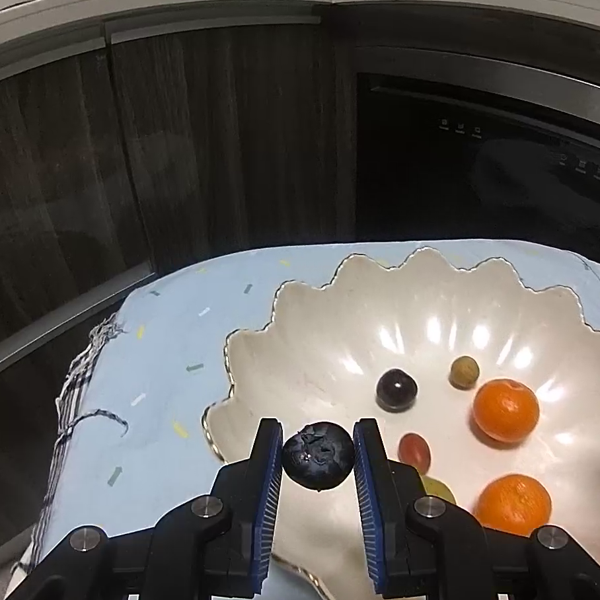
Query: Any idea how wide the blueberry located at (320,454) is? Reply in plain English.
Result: The blueberry located at (320,454) has a width of 2.1 cm.
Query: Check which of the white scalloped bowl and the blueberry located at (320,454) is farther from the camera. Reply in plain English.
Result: Between the white scalloped bowl and the blueberry located at (320,454), the one lying at greater depth is the white scalloped bowl.
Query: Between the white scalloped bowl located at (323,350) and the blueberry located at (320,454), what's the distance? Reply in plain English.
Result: Straight-line distance, the white scalloped bowl located at (323,350) to the blueberry located at (320,454): 18.4 cm.
